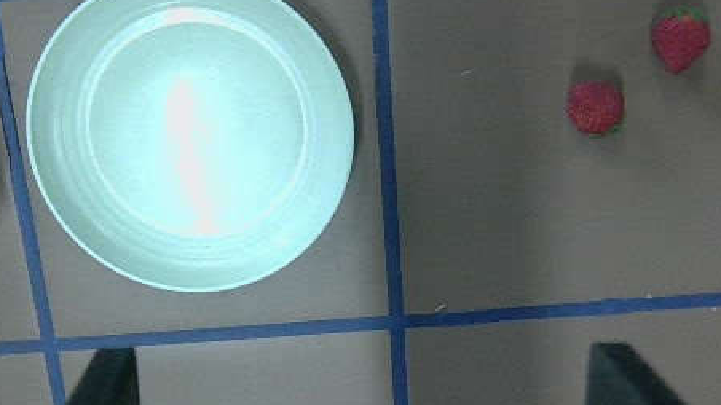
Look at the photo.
distance, fingertips to the strawberry at [680, 34] ... 35 centimetres
the plate at [190, 129] horizontal offset from tool tip ... left 9 centimetres
camera-to-plate at [190, 129] distance ... 46 centimetres
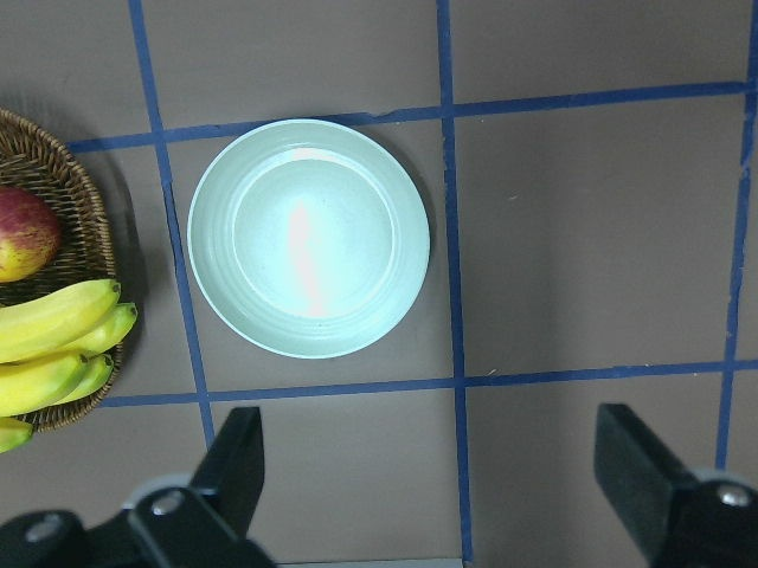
distance, fingertips to the plate at [309, 225] ... 33 centimetres
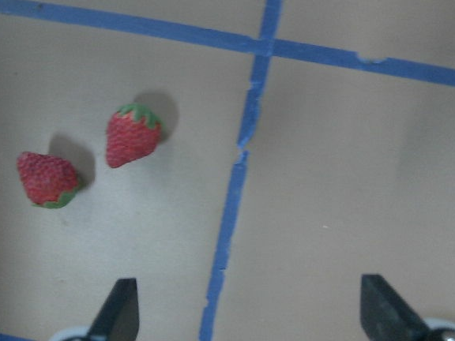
distance, fingertips to the strawberry at [134, 128] ... 10 centimetres
